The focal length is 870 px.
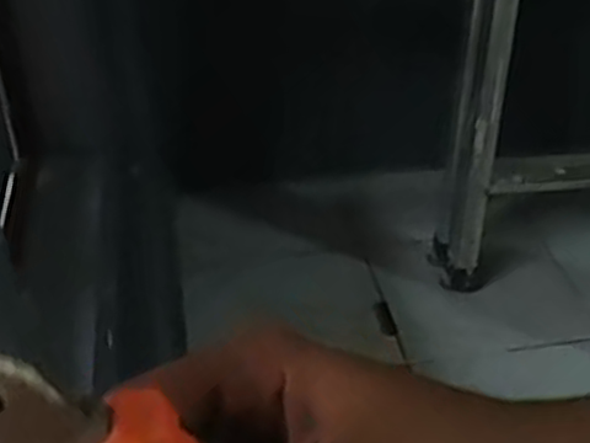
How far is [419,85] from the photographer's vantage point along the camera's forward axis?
1467mm

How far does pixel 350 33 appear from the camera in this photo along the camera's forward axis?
1.505 meters

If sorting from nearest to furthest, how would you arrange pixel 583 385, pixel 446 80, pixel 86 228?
1. pixel 86 228
2. pixel 583 385
3. pixel 446 80

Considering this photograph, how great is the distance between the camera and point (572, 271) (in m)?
1.393

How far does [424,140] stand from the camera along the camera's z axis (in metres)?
1.546

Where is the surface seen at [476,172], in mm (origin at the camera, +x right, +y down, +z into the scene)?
(274, -73, 1306)

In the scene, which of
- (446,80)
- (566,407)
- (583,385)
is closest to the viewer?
(566,407)

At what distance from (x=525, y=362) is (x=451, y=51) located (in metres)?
0.498

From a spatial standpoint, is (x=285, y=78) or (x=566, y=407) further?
(x=285, y=78)

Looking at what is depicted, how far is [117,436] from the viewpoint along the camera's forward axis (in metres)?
0.229

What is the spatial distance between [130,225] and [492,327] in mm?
614

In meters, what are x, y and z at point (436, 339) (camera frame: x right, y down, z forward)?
(0.216, 0.178, 1.297)

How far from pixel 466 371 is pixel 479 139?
1.125 feet

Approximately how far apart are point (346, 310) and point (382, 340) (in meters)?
0.081

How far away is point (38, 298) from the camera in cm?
77.9

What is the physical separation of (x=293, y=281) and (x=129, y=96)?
0.422 m

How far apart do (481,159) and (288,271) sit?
352mm

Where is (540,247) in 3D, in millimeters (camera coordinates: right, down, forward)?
(430, 46, 1496)

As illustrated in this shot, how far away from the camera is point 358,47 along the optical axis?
1506 mm

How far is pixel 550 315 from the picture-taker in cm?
136.2

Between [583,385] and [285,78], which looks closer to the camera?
[583,385]

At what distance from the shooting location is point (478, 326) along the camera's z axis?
52.78 inches

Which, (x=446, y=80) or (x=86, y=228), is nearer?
(x=86, y=228)
